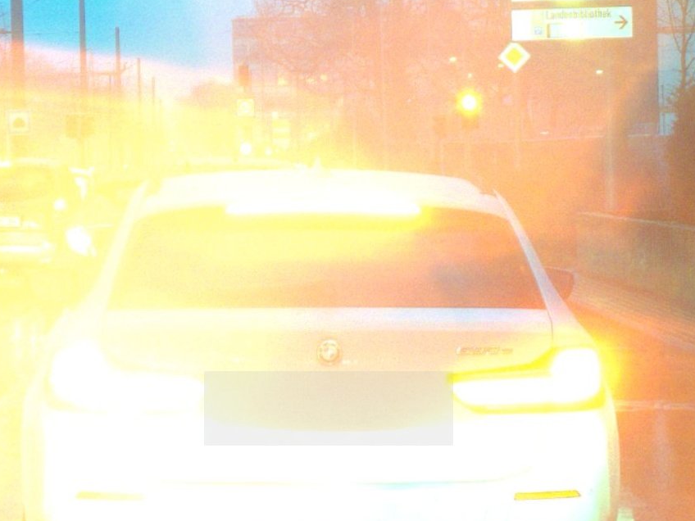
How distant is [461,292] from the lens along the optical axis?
25.9ft

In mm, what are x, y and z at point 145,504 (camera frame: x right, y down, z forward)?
(-559, 673, 7791)

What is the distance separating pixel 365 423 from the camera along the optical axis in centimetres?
784

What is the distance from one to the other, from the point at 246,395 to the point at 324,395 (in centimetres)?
23

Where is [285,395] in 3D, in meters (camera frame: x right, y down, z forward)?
(-0.17, 0.38, 7.90)

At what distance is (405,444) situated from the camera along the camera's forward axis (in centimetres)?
786

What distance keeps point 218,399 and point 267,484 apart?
0.27 m

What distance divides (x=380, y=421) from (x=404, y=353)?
8.0 inches

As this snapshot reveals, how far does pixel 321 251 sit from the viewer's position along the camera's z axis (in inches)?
312

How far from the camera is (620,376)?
7.88 meters

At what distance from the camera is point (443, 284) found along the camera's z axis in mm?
7900

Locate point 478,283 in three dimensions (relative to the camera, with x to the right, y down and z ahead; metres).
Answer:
(0.36, 0.06, 7.85)

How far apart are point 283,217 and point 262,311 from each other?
1.18 ft

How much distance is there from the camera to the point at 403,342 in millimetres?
7870

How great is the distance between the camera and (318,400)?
7887 millimetres

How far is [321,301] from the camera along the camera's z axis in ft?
25.9

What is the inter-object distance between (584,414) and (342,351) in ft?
2.31

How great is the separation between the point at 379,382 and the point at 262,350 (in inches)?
13.3
